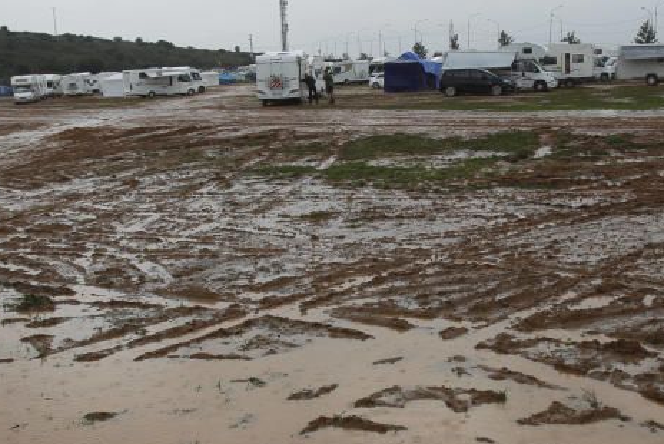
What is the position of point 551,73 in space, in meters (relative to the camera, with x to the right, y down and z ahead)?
(12.23, -8.17, 47.61)

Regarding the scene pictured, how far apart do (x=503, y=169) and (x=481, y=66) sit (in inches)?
1151

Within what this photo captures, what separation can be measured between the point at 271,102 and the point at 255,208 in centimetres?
2821

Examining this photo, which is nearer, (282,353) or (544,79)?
(282,353)

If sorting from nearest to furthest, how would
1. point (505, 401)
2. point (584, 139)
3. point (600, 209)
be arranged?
point (505, 401) < point (600, 209) < point (584, 139)

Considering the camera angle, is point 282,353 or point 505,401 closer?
point 505,401

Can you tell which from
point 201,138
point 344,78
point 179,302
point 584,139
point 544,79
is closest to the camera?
point 179,302

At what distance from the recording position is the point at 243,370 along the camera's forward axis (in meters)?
6.43

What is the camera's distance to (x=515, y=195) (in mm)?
13225

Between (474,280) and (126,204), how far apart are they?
8005mm

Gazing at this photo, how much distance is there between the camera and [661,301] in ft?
24.4

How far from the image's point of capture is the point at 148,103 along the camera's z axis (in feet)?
177

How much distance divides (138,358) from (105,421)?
122 cm

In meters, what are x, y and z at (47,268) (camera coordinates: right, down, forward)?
(-3.34, 0.56, 10.09)

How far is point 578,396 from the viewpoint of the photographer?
219 inches

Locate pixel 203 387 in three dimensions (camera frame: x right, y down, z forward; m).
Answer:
(-0.93, 1.21, 6.14)

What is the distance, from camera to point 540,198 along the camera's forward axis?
12.9m

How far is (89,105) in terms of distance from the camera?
5492 centimetres

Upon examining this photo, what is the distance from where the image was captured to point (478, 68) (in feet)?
141

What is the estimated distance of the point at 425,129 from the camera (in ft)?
74.7

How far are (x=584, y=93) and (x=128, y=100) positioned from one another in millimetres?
32793

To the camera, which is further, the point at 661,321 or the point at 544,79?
the point at 544,79

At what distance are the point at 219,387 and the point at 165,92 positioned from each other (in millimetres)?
59347
